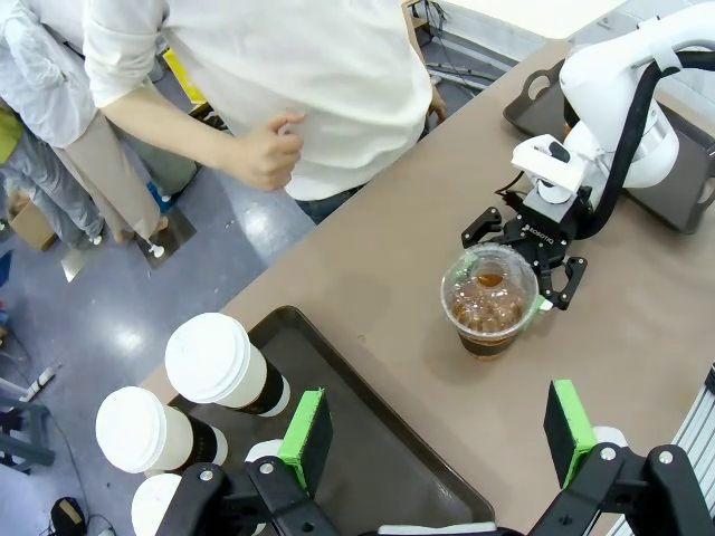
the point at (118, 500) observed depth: 131.4 centimeters
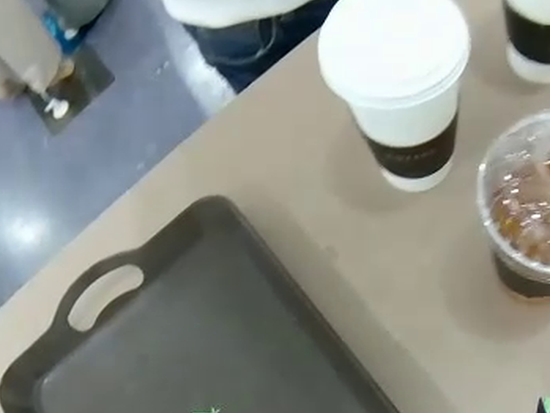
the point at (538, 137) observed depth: 27.6 centimeters
